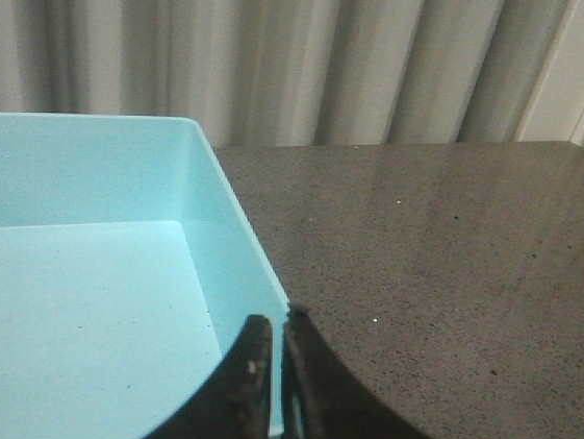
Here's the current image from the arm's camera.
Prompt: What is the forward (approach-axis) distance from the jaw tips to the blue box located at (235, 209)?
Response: 20cm

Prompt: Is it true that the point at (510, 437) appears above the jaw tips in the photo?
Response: No

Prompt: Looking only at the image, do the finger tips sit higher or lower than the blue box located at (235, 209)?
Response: Lower

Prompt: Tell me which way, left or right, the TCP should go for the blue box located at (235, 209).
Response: Left

